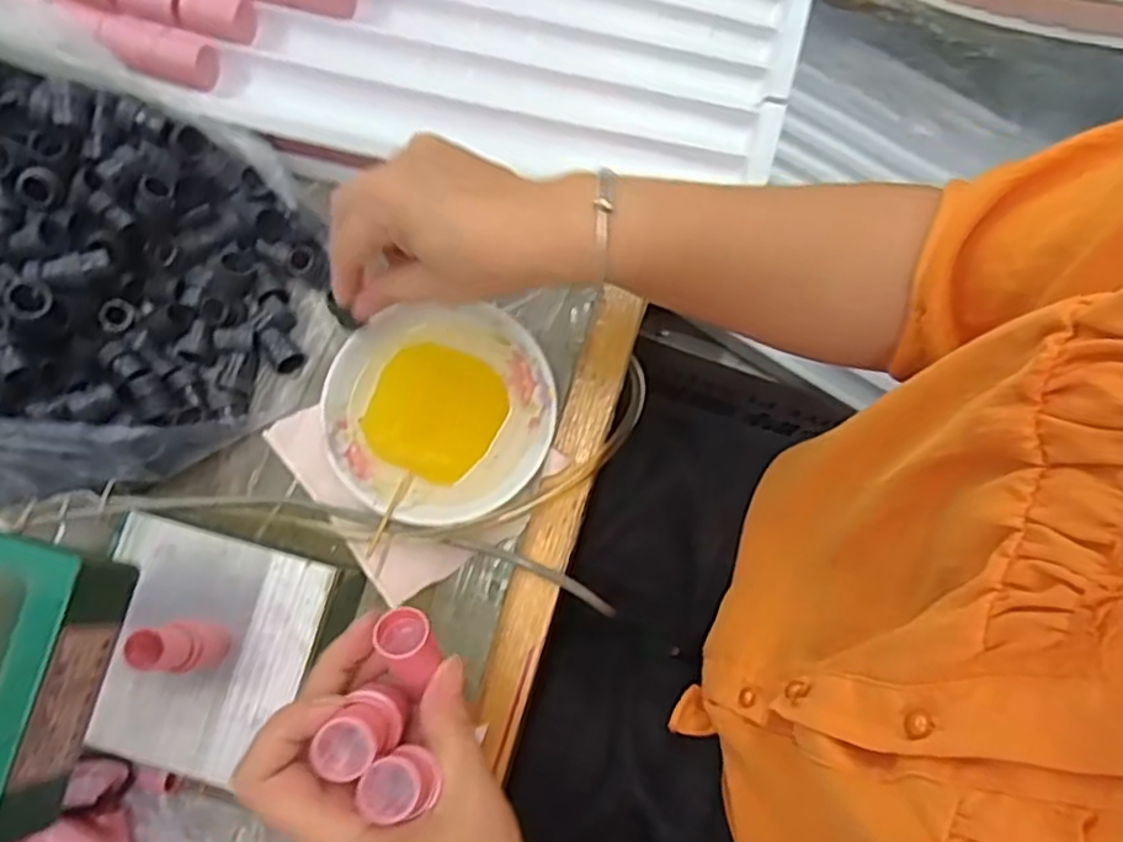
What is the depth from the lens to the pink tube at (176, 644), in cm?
38.3
